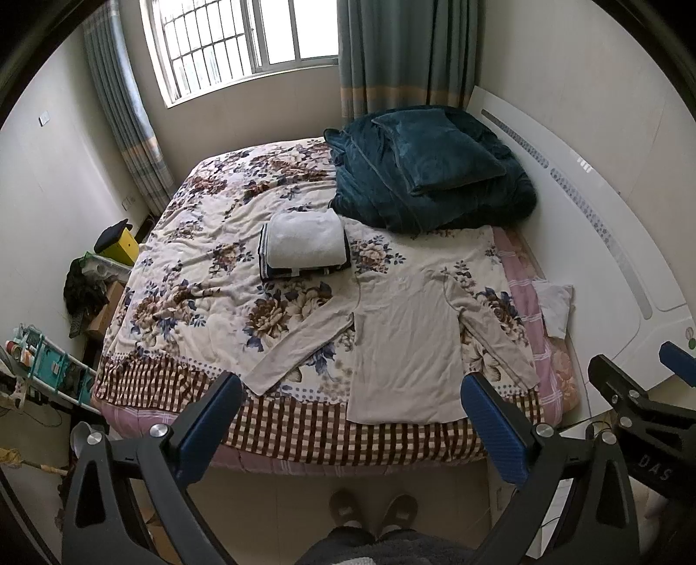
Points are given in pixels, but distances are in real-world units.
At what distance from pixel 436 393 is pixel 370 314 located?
1.111ft

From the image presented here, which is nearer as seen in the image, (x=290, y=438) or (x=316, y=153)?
(x=290, y=438)

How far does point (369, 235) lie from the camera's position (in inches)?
43.28

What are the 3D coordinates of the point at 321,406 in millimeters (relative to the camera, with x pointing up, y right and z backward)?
(-324, -80, -711)

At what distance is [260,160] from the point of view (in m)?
1.53

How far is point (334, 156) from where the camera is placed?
4.505ft

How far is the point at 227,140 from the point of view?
1834 mm

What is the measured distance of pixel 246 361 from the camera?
780 mm

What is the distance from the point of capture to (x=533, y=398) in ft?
2.17

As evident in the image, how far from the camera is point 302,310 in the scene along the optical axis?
2.957 feet

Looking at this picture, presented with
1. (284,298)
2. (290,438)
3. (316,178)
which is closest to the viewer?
(290,438)

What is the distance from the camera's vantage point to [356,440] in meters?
0.66

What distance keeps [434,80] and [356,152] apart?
93.0 cm

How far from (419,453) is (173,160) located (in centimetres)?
286.3

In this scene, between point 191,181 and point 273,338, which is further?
point 191,181

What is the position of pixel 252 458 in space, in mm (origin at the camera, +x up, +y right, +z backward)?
(-503, -297, -655)

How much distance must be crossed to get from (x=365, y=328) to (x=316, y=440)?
38.7cm
